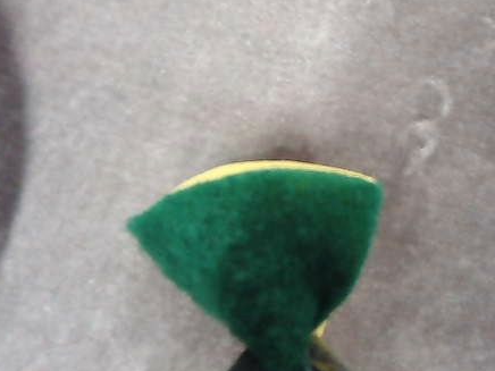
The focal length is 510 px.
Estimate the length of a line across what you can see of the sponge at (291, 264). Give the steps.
True span ≈ 5.1 cm
Edges: (219, 318), (381, 199)
Span in the image = √((381 - 219)² + (318 - 199)²) = 201 px
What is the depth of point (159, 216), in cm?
12.6
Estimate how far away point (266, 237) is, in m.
0.116
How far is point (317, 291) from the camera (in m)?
0.117
